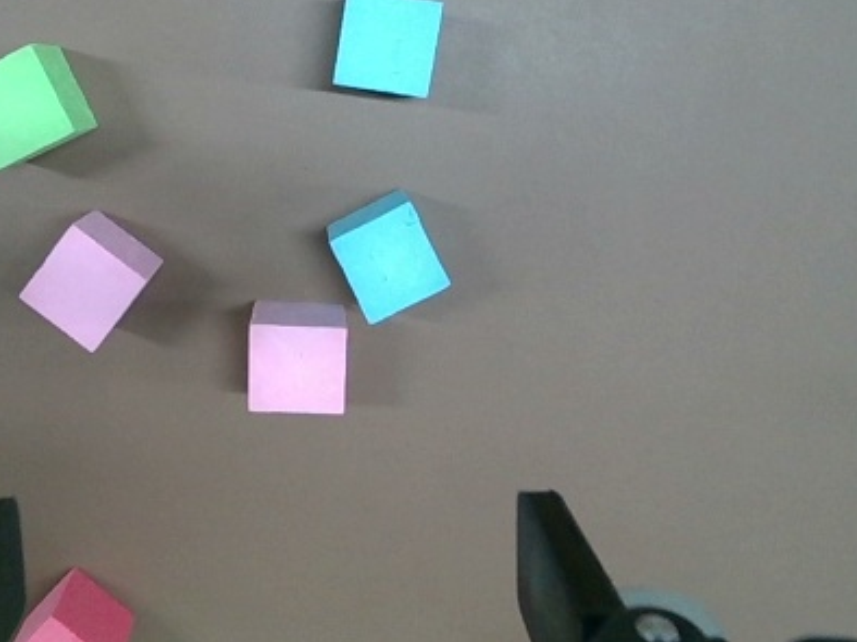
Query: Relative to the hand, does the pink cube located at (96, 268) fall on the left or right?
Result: Left.
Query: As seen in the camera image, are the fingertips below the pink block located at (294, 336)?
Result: Yes.
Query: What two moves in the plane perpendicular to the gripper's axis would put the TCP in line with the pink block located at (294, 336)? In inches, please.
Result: 0.3 in to the left and 2.9 in down.
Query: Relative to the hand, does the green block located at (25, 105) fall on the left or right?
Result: Left.
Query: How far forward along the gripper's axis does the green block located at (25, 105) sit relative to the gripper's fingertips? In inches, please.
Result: 14.5 in.
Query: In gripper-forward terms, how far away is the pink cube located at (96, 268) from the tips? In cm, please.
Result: 36.9 cm.
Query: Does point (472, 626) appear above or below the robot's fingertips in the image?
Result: Below.
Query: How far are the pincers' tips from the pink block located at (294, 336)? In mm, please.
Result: 380 mm.
